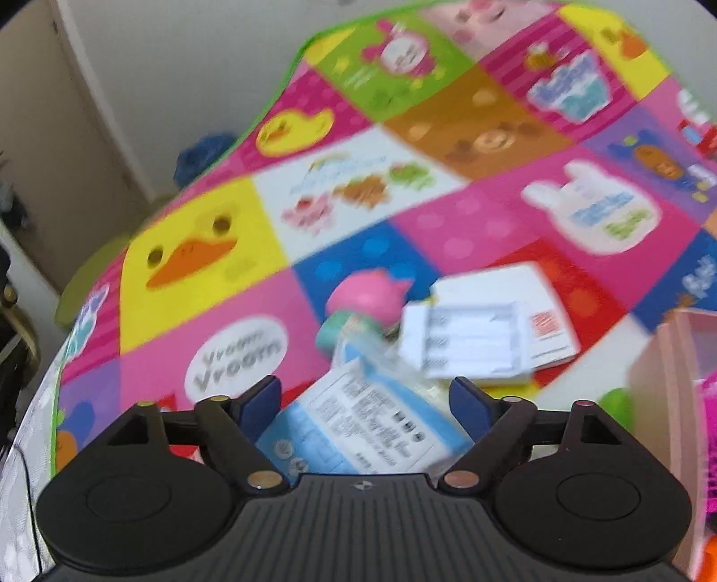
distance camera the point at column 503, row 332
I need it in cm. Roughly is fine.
Around 18 cm.
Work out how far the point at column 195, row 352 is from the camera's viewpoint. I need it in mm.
Around 243 mm.
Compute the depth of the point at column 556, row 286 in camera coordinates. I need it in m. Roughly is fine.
Around 0.21 m.
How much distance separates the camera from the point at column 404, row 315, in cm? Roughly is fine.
Around 20 cm.
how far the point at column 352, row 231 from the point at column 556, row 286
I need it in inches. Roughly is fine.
Around 7 in.
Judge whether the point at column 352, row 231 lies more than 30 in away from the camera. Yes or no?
No.
